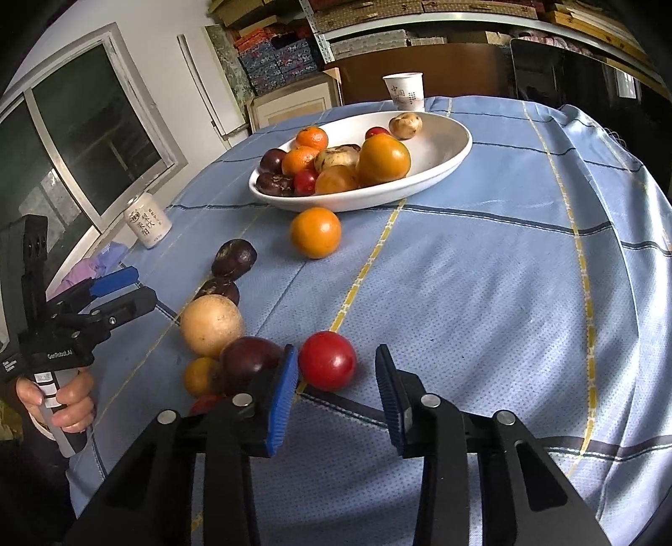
Q1. If you removed whichever of the small orange fruit at (200, 376) or the red tomato at (328, 360) is further left in the image, which would remain?
A1. The red tomato

Q2. After rotating the photo 90 degrees counterclockwise, is the red tomato at (328, 360) higher or lower than the small orange fruit at (200, 376)?
A2. Higher

Q3. If you stood opposite the camera facing the lens, which side is the tan round fruit at (211, 324) on, left or right?
A3. Right

